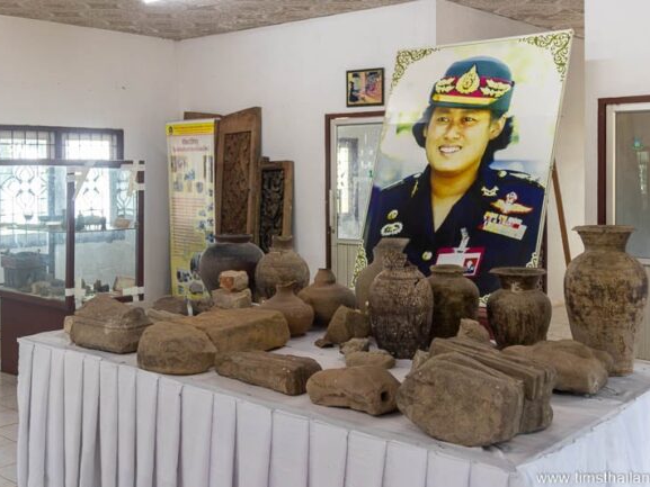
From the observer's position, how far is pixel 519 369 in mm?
2250

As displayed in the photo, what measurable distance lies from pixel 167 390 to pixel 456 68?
3.77 metres

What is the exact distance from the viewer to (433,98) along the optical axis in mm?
5780

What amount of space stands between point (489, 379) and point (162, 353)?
4.29 feet

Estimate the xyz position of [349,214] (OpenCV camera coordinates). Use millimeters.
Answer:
(254, -300, 7783)

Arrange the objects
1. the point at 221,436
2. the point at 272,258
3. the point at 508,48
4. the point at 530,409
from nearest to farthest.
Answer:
the point at 530,409 → the point at 221,436 → the point at 272,258 → the point at 508,48

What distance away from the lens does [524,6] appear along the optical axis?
715cm

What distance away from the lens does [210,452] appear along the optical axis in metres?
2.66

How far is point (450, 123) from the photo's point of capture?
18.4 ft

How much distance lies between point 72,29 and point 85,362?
19.9ft

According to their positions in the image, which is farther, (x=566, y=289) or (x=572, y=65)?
(x=572, y=65)

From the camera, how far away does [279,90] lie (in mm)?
8279

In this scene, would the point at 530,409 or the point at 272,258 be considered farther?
the point at 272,258

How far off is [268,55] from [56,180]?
3440 millimetres

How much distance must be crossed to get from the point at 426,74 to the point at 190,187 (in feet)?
12.2

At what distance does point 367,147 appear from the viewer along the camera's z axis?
7535 mm

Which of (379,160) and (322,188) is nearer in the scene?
(379,160)

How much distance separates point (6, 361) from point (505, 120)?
425 centimetres

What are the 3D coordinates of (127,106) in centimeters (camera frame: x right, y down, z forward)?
(-228, -159, 882)

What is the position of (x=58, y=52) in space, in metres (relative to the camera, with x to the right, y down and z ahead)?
(-2.85, -2.05, 8.15)

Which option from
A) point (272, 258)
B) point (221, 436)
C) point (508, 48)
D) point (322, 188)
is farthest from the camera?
point (322, 188)

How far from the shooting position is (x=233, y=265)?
4.14 metres

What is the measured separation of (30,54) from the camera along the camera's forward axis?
312 inches
